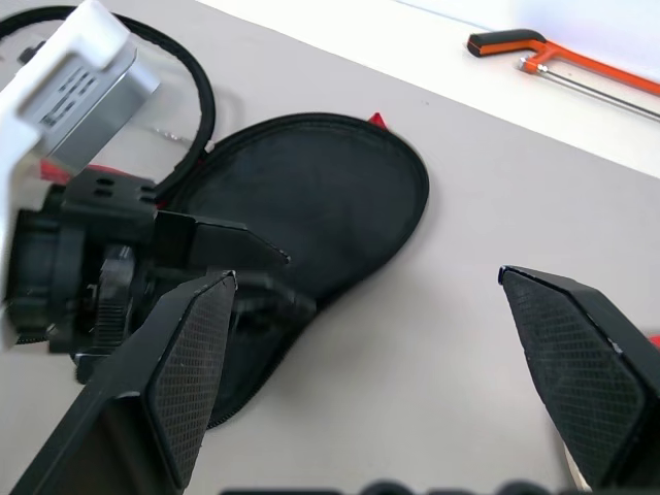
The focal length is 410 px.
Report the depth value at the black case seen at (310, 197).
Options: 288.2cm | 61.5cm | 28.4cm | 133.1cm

28.4cm

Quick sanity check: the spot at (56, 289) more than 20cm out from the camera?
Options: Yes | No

No

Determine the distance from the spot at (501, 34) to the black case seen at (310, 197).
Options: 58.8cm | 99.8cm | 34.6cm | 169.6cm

34.6cm

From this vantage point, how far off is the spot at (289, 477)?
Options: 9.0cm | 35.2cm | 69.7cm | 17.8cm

17.8cm

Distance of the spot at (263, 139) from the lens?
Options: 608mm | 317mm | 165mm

317mm

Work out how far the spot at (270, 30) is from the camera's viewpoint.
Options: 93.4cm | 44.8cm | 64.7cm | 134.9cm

44.8cm

